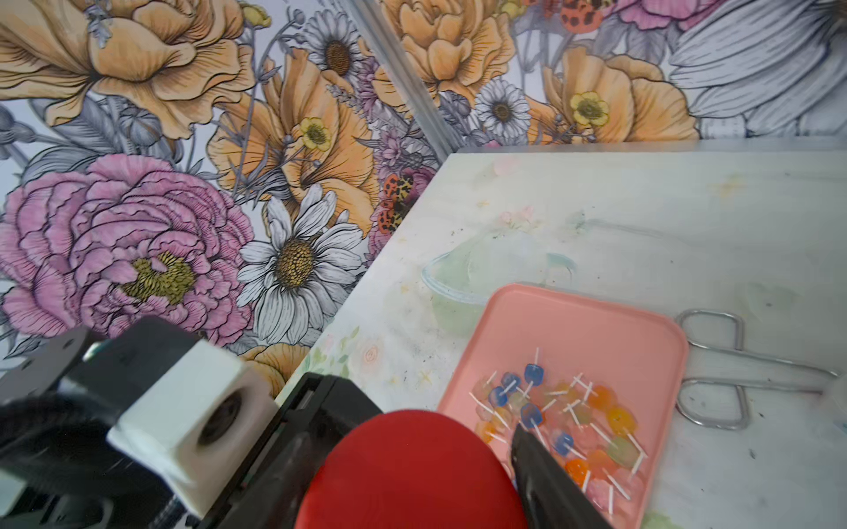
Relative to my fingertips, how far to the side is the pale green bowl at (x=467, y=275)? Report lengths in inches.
Right by 3.3 in.
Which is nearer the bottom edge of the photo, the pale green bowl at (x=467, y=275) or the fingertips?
The fingertips.
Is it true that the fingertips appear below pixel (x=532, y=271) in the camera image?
Yes.
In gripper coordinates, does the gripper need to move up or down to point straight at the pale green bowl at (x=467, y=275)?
Down.
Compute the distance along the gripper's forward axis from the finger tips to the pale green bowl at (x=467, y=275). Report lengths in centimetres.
About 38.8 cm.
